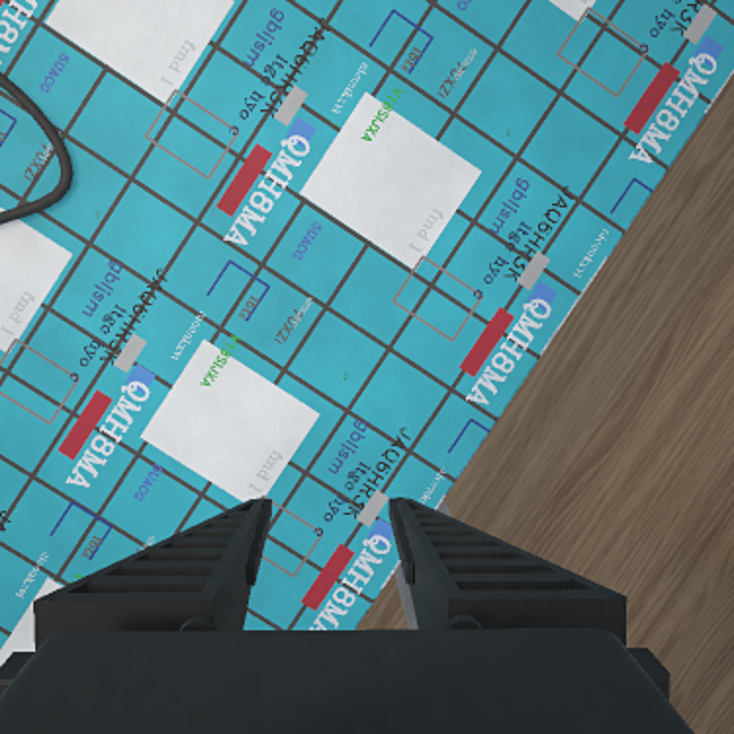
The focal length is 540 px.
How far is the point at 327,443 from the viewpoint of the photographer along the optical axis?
0.314m

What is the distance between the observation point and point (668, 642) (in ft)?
4.754

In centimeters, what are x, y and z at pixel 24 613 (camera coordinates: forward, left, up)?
(31.5, 19.7, -13.9)

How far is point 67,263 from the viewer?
0.928 feet

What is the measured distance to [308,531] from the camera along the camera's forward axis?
32.2 cm

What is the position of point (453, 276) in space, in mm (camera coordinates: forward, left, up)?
(304, -48, 52)

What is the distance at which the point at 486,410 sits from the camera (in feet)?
1.048

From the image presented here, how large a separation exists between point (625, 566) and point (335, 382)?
4.413ft

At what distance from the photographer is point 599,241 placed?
1.013 ft

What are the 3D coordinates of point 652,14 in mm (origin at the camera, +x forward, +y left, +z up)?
(289, -157, 195)

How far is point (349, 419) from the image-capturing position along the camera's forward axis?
313 millimetres

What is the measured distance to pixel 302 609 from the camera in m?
0.330

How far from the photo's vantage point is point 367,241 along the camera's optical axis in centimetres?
29.6
